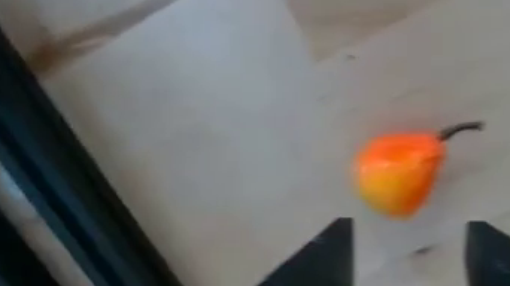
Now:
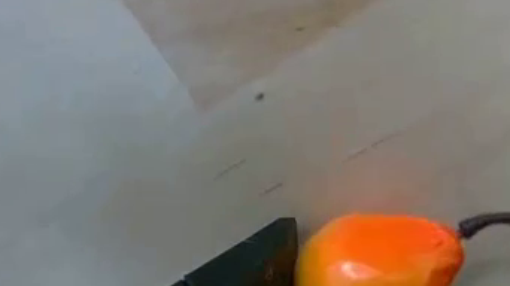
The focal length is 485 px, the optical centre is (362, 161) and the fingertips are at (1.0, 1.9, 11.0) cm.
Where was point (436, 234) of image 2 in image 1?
[426, 141]
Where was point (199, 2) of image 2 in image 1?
[325, 2]
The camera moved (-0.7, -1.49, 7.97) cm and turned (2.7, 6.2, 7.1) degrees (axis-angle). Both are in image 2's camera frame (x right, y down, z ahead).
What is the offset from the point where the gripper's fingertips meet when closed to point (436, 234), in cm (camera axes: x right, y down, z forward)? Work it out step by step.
Match in image 1: (426, 141)
Lens distortion: small
Corrected for the turn = (426, 141) rotated by (-2.7, -6.2, -7.1) degrees = (372, 159)
Disparity in y = 159 − 234 = -75 px
Pixels from centre = 159 − 161 = -2 px
Depth = (focal length × move down − pixels from centre × move ahead) ÷ disparity = (485 × (-1.49) − (-2) × 7.97) ÷ (-75) = (-722.65 − (-15.94)) ÷ (-75) = -706.71 ÷ (-75) = 9.4 cm
Right of the camera = (x − centre x) × depth ÷ focal length = (436 − 362) × 9.4 ÷ 485 = 1.4 cm
Down from the camera = (y − centre y) × depth ÷ focal length = (234 − 161) × 9.4 ÷ 485 = 1.4 cm
From the fingertips = (right, down, depth) − fingertips = (1.4, 1.4, 9.4) − (1.0, 1.9, 11.0) = (0.4, -0.5, -1.6) cm
Between the fingers? yes
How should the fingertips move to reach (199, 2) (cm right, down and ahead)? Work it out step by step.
Match in image 1: (325, 2)
Lens distortion: small
Corrected for the turn = (325, 2) rotated by (-2.7, -6.2, -7.1) degrees = (254, 34)
Disparity in x = 254 − 199 = 55 px
Pixels from centre = 254 − 362 = -108 px
Depth = (focal length × move right − pixels from centre × move ahead) ÷ disparity = (485 × (-0.7) − (-108) × 7.97) ÷ 55 = (-339.5 − (-860.76)) ÷ 55 = 521.26 ÷ 55 = 9.5 cm
Right of the camera = (x − centre x) × depth ÷ focal length = (199 − 362) × 9.5 ÷ 485 = -3.2 cm
Down from the camera = (y − centre y) × depth ÷ focal length = (2 − 161) × 9.5 ÷ 485 = -3.1 cm
From the fingertips = (right, down, depth) − fingertips = (-3.2, -3.1, 9.5) − (1.0, 1.9, 11.0) = (-4.2, -5.0, -1.5) cm
Between the fingers? no
